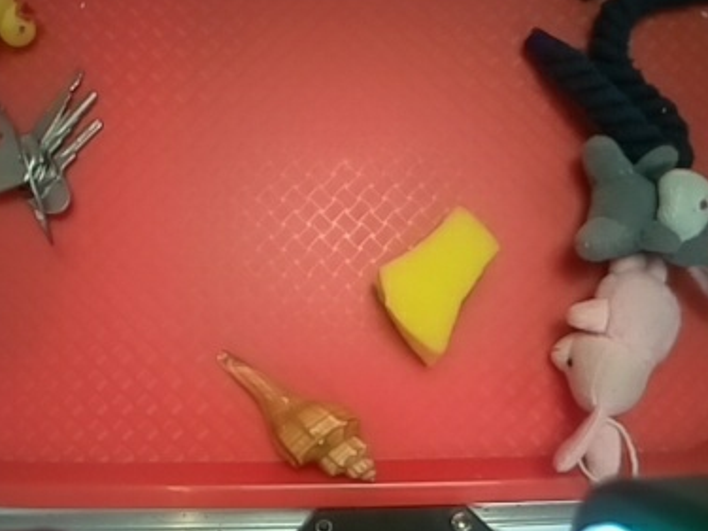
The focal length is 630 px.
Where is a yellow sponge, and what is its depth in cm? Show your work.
Location: (437, 282)
Opposite edges: (395, 324), (497, 243)
Span in the image = sqrt((497 - 395)^2 + (324 - 243)^2) = 130 px
Actual span ≈ 5.9 cm
Depth = focal length * actual span / span in the image = 630 * 5.9 / 130 = 28.6 cm
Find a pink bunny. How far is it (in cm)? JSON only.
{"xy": [620, 344], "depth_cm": 26.7}
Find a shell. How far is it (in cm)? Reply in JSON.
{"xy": [303, 420], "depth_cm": 26.7}
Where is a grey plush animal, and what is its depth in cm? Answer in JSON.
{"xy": [642, 203], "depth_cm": 26.7}
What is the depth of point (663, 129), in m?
0.275
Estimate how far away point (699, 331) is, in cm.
28.7
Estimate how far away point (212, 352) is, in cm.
28.3
